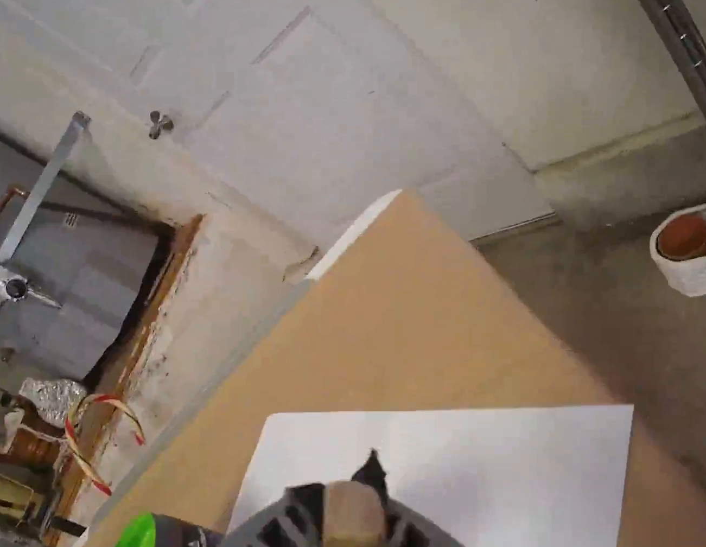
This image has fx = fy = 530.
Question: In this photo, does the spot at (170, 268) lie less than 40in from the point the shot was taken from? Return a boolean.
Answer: False

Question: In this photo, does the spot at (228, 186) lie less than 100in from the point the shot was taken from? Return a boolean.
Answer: True

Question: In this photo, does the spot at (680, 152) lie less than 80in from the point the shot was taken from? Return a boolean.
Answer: True

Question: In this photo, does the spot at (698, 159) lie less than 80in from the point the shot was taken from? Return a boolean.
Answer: True

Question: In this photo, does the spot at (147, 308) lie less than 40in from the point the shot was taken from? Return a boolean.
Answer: False

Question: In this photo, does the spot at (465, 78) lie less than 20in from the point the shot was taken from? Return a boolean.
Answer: False

